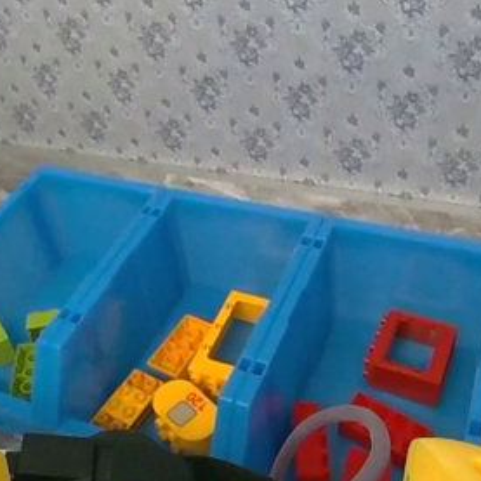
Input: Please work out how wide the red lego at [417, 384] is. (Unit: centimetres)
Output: Around 6.0 centimetres
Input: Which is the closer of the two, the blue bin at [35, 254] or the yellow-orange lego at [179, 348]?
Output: The yellow-orange lego
